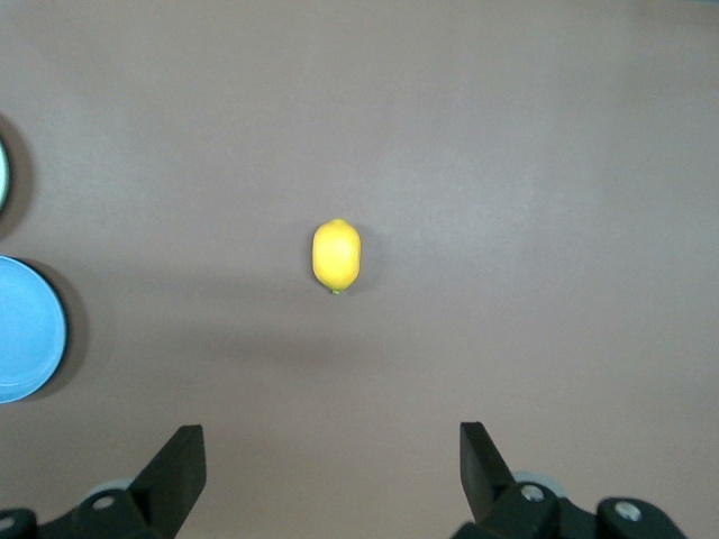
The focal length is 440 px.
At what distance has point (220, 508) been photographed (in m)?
0.597

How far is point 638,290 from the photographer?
0.553 meters

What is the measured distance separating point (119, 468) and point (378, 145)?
565 mm

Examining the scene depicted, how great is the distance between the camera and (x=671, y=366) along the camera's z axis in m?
0.559

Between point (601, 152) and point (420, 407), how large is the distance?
1.312ft

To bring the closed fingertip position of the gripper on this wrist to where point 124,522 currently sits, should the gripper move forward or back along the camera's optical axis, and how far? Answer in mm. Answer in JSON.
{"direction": "back", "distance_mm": 69}

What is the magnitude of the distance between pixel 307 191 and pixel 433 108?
0.191 m

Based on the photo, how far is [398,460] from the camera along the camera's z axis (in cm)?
58.2

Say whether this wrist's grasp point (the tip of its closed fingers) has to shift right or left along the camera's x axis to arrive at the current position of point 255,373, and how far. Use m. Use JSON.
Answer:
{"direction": "left", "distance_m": 0.132}

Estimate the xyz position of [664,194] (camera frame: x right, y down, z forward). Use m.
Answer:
(0.381, -0.097, 0.543)

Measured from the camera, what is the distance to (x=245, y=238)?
568mm

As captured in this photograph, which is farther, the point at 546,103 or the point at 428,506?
the point at 428,506

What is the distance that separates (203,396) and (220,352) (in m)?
0.067

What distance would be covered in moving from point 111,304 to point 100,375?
0.100 metres

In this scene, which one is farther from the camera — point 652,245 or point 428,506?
point 428,506

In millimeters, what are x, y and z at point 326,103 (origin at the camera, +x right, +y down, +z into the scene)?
(-46, -213, 552)

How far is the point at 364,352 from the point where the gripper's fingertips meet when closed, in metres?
0.412

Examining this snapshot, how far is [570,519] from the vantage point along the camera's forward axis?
10.1cm

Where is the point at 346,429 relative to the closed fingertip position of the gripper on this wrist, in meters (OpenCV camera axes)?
(-0.010, 0.152, 0.418)

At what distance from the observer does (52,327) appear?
0.581 metres

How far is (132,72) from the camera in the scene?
0.558 metres

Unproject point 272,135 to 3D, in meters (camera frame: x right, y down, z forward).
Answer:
(-0.115, -0.175, 0.557)

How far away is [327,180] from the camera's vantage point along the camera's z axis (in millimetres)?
559

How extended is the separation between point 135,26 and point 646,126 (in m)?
0.661
